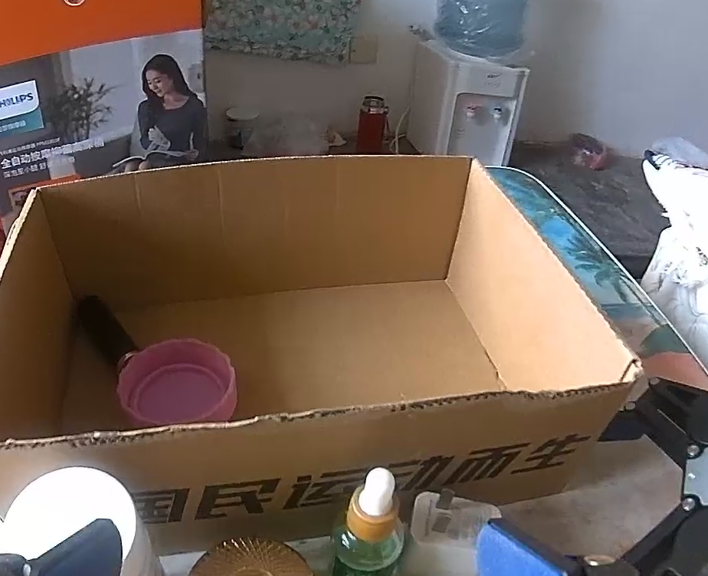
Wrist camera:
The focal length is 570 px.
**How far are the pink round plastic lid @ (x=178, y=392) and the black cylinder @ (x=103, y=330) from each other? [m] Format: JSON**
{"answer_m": 0.079}

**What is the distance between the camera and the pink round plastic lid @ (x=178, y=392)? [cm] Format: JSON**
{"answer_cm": 34.3}

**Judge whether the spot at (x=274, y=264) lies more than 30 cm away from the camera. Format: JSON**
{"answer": true}

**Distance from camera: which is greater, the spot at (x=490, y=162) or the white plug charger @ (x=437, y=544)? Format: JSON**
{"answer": "spot at (x=490, y=162)"}

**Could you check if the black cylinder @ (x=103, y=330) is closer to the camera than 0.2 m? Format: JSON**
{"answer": false}

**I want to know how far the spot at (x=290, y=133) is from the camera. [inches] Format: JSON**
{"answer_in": 66.8}

